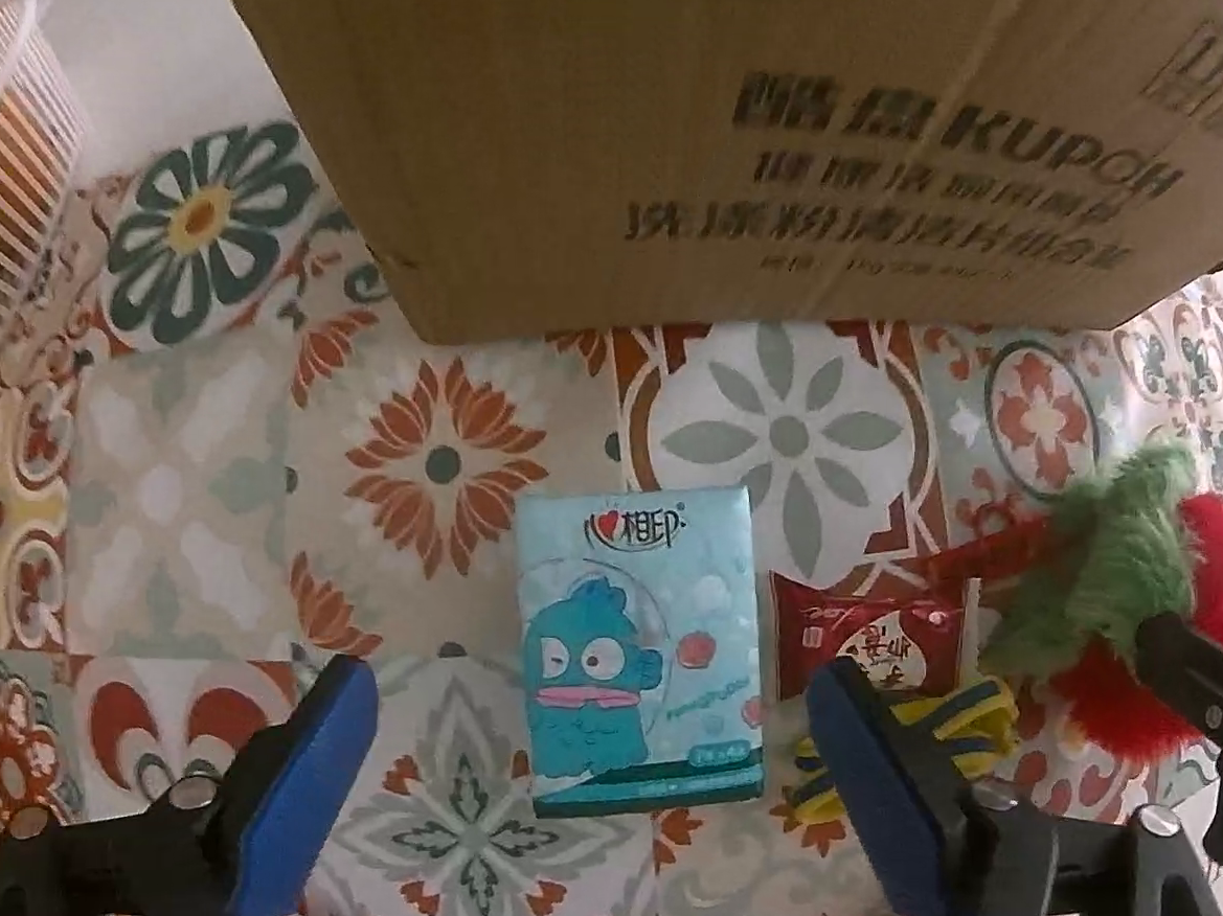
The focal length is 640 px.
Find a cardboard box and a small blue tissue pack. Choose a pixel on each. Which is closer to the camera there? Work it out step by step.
Cardboard box: at (608, 53), depth ≈ 7.1 cm
Small blue tissue pack: at (637, 592), depth ≈ 13.3 cm
Comparison: 7.1 < 13.3
Closer to the camera: cardboard box
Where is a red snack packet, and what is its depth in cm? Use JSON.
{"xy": [904, 643], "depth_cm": 14.1}
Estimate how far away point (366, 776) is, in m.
0.15
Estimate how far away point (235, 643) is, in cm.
16.0
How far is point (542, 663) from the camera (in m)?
0.13
